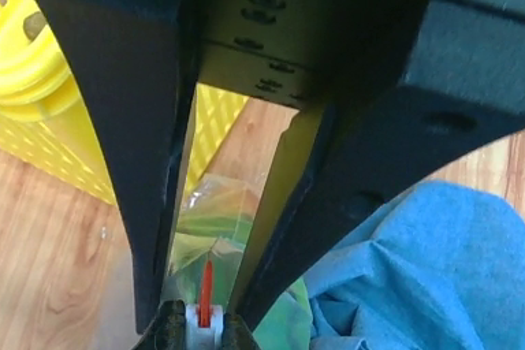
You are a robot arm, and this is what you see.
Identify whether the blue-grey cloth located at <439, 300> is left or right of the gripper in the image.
Right.
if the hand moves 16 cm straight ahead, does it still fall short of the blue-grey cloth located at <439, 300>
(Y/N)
N.
